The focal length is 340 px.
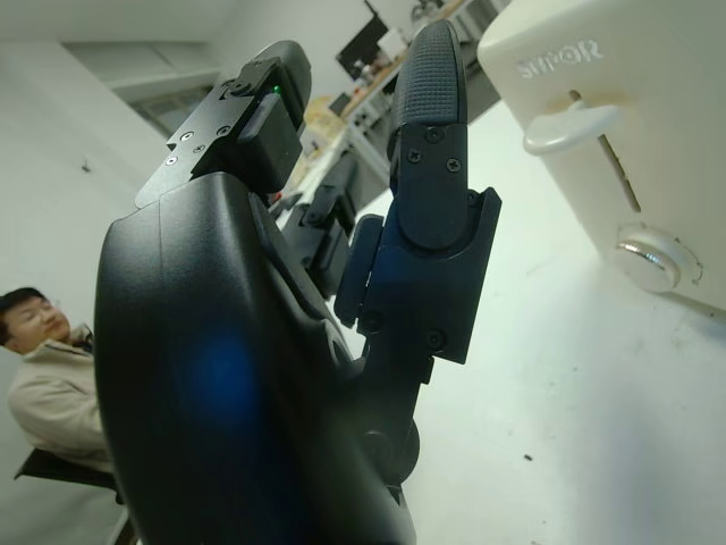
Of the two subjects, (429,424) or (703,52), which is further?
(429,424)

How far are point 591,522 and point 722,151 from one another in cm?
14.6

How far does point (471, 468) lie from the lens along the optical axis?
0.189m

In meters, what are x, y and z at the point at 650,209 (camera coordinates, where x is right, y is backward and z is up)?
(0.114, -0.128, 0.021)

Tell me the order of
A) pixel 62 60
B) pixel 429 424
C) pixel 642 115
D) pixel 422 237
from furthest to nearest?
pixel 62 60, pixel 429 424, pixel 642 115, pixel 422 237

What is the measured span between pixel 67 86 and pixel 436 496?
9.852ft

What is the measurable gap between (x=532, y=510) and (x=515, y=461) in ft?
0.075

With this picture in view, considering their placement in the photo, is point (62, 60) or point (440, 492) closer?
point (440, 492)

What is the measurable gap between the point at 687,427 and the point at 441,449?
0.403 ft

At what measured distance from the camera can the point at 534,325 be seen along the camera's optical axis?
218mm

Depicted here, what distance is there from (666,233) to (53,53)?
3232mm

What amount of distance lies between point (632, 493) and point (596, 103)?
151 millimetres

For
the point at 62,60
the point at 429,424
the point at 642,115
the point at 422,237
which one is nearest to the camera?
the point at 422,237

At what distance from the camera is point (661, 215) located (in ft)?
0.413

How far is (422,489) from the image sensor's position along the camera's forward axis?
203 millimetres

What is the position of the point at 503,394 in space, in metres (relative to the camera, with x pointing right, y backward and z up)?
(0.090, -0.204, -0.079)

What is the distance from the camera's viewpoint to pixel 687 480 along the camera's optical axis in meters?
0.122

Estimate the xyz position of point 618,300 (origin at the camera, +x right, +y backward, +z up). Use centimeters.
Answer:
(14.8, -18.8, -2.1)

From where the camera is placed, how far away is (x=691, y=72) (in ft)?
0.273

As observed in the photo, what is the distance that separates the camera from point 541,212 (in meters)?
0.283

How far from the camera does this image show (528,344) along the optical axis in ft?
0.697

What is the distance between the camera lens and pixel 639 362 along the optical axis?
0.161m

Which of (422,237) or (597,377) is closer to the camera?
(422,237)
